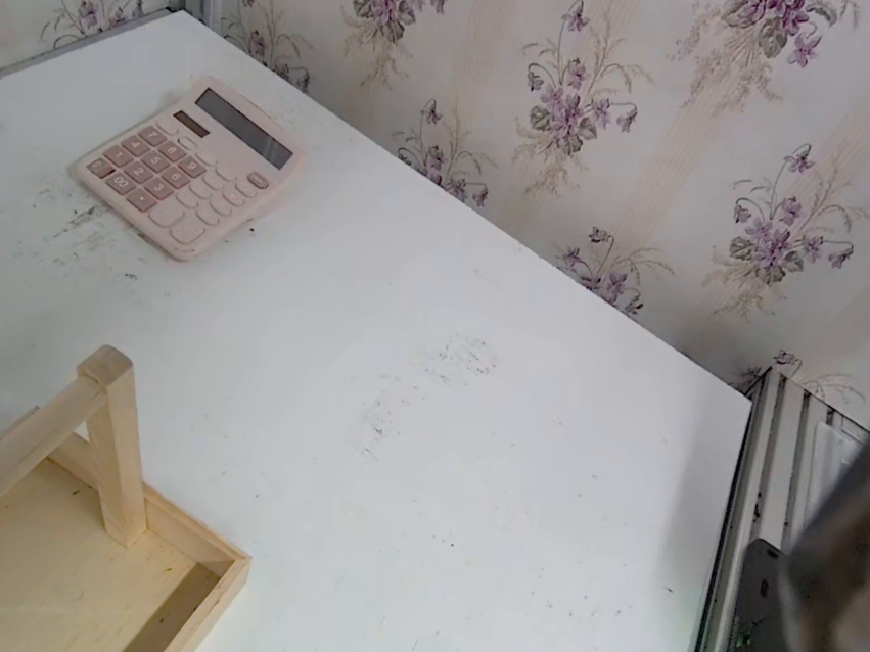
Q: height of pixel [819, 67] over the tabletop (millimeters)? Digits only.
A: 245
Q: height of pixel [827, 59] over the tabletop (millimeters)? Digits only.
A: 253
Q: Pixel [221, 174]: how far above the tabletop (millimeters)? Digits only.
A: 24
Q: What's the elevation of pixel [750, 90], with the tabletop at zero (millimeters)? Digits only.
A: 204
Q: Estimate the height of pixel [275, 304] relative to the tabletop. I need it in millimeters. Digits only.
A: 0
